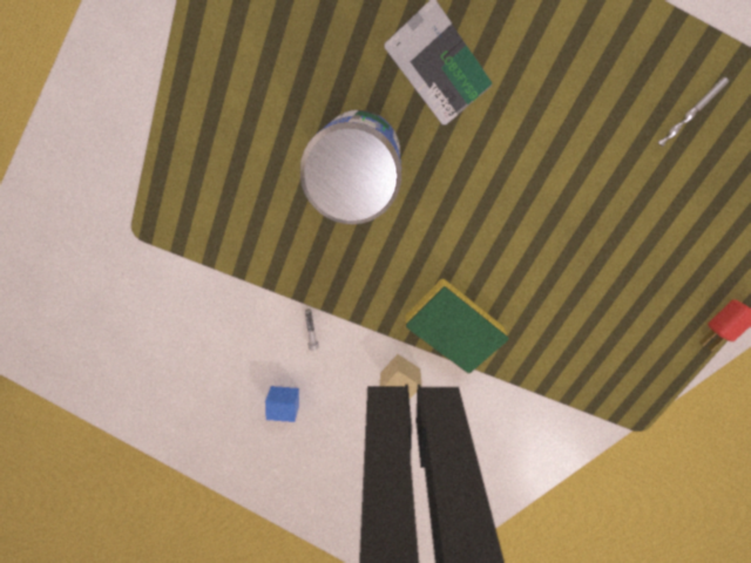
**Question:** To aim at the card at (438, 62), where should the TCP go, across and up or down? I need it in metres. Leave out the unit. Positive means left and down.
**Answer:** (-0.039, -0.109)

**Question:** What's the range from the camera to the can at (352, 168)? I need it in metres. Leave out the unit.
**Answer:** 0.327

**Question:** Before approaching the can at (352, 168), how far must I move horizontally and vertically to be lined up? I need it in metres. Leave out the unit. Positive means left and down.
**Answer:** (0.030, -0.037)

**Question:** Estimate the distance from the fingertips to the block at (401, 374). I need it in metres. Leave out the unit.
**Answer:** 0.359

